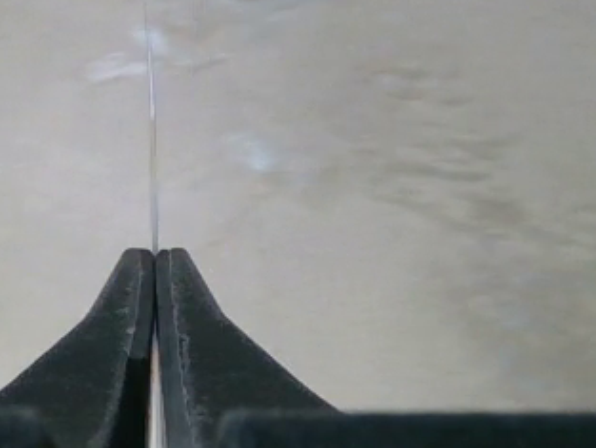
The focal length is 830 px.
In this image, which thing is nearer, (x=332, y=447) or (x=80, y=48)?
(x=332, y=447)

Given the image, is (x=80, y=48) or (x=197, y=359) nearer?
(x=197, y=359)

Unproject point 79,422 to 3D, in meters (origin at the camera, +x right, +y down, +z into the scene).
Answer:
(-0.020, 0.018, 0.073)

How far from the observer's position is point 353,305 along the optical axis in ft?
1.158

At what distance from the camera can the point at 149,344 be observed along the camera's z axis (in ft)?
0.328

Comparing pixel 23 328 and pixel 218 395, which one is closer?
pixel 218 395

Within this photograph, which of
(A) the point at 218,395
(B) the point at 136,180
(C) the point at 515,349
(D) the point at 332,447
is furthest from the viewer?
(B) the point at 136,180

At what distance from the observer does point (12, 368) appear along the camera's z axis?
37.0 centimetres

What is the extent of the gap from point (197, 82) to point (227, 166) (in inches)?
1.63

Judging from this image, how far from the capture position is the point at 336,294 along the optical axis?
35.4 cm

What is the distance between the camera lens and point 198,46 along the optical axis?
0.372m

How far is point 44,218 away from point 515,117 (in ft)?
0.688

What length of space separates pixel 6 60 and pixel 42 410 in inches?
13.56

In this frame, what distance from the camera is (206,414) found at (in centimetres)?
7.7

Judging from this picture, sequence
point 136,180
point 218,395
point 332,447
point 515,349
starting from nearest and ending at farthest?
point 332,447, point 218,395, point 515,349, point 136,180

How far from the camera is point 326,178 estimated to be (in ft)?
1.178

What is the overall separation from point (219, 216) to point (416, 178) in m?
0.084

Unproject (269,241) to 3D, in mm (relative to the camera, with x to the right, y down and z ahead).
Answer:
(-14, 7, 360)

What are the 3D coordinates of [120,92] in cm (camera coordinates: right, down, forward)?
(-8.3, -6.1, 37.4)

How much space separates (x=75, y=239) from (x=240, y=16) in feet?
0.415

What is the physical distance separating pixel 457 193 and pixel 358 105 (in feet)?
0.179

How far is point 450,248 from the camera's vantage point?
0.350 m

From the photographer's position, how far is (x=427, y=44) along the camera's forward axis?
359mm
